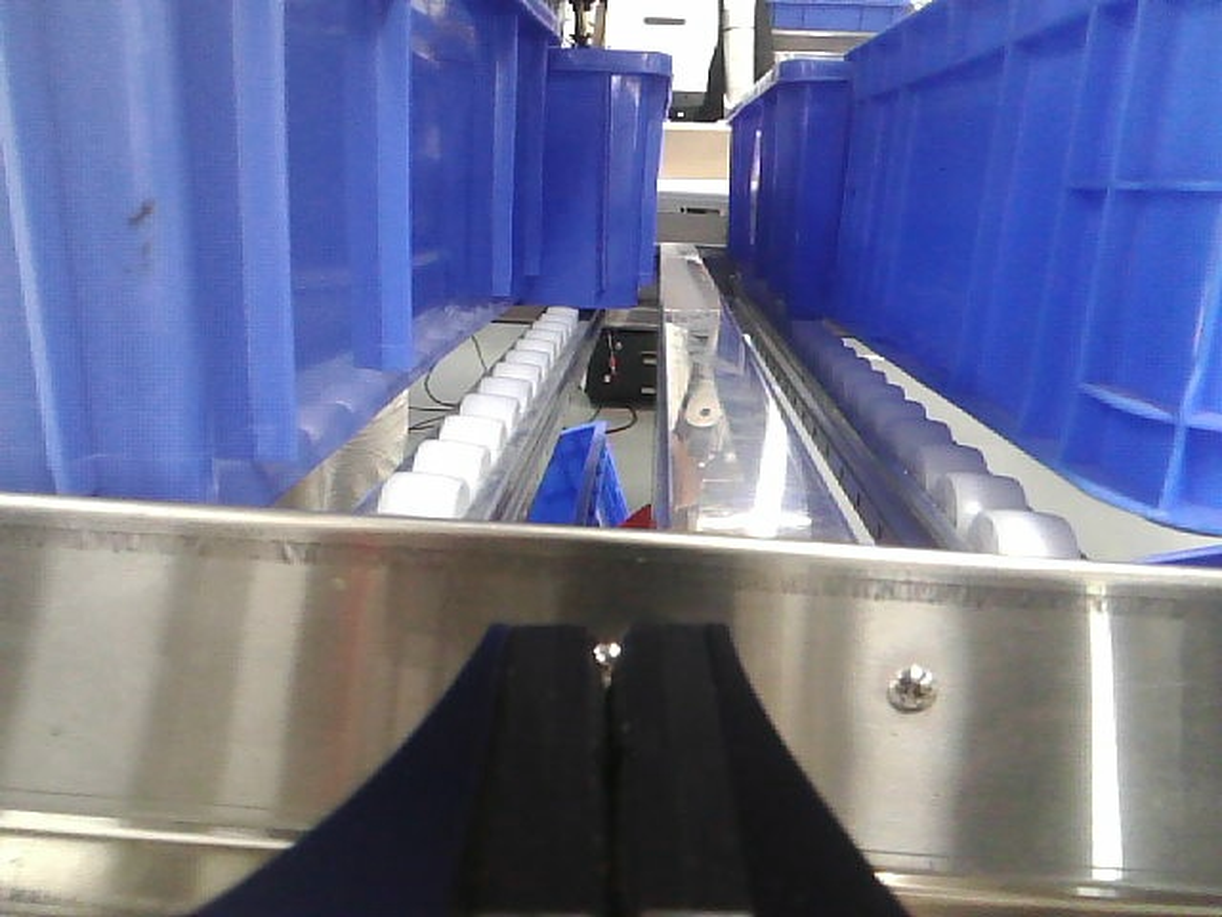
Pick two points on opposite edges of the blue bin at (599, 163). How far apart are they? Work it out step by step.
True size ≈ 17.4 cm
Edges: (588, 306), (609, 51)
Apparent size = √((609 - 588)² + (306 - 51)²) = 256 px
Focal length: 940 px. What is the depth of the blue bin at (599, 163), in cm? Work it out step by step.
Depth = focal length · true size / apparent size = 940 · 17.4 / 256 = 63.9 cm
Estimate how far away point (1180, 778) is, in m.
0.192
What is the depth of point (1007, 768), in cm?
18.9
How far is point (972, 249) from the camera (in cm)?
36.7
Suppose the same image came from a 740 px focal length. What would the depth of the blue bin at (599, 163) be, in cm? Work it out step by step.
Depth = focal length · true size / apparent size = 740 · 17.4 / 256 = 50.3 cm
